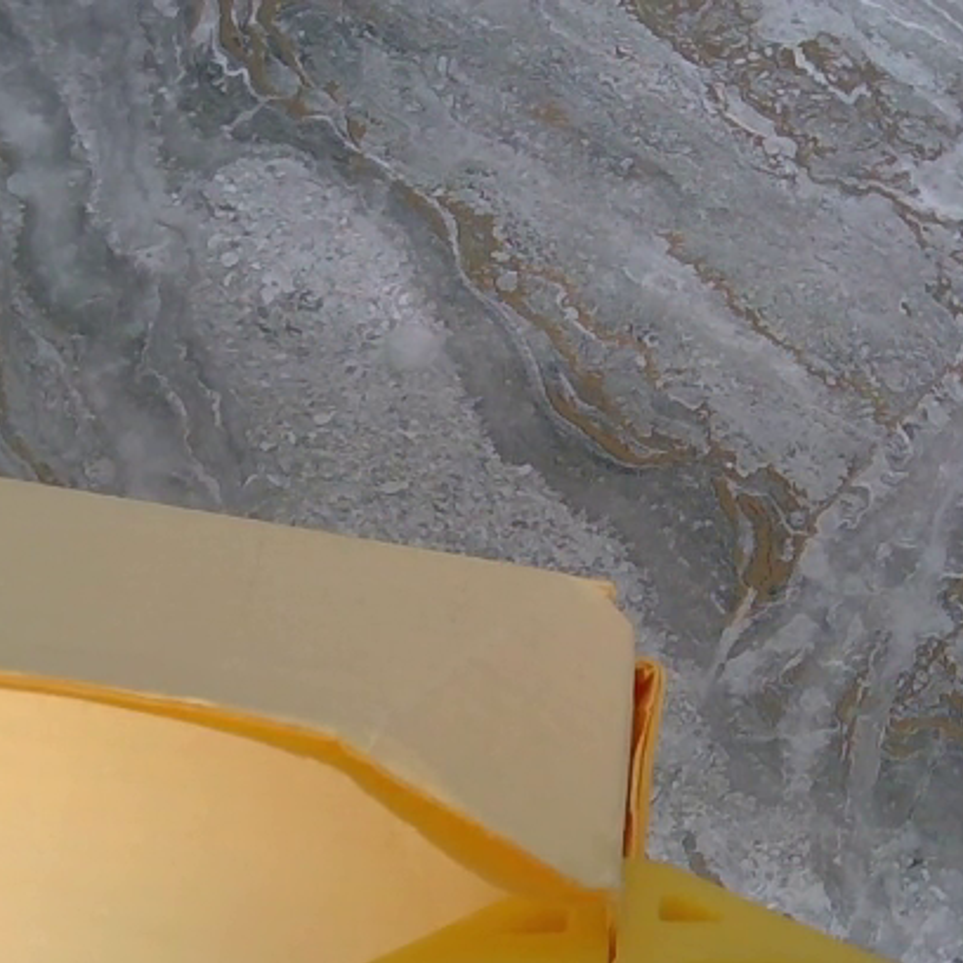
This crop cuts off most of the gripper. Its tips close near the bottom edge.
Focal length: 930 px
Give me the side offset to the yellow-orange thin-card paper box at (180, 765), measured from the fingertips. (in centimeters)
Left 3.9 centimeters.
